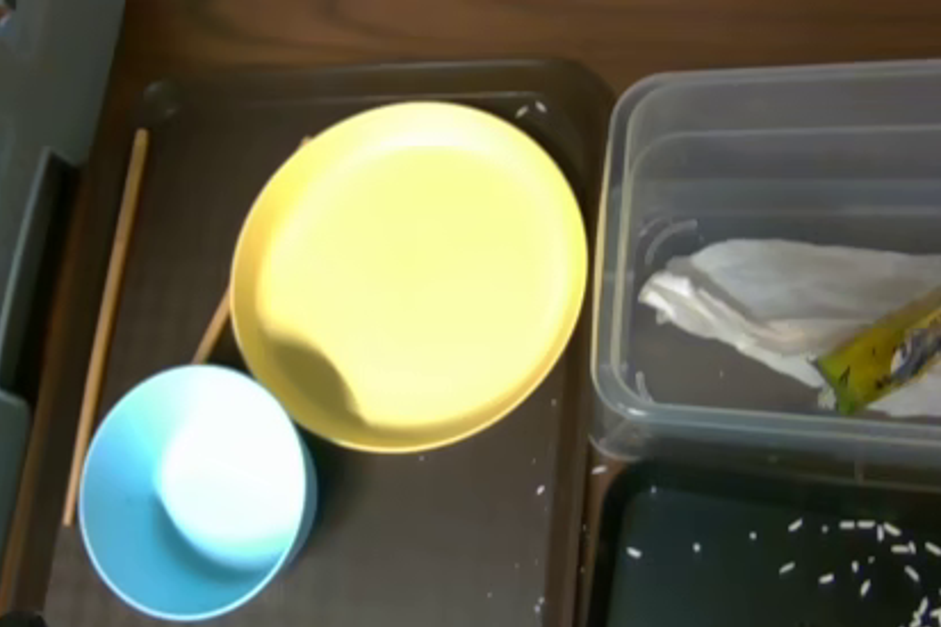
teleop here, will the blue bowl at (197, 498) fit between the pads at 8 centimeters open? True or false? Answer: False
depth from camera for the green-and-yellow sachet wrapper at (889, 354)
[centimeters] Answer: 29.7 centimeters
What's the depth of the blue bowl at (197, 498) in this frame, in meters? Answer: 0.397 meters
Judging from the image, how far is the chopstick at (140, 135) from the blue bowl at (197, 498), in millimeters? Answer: 227 millimeters
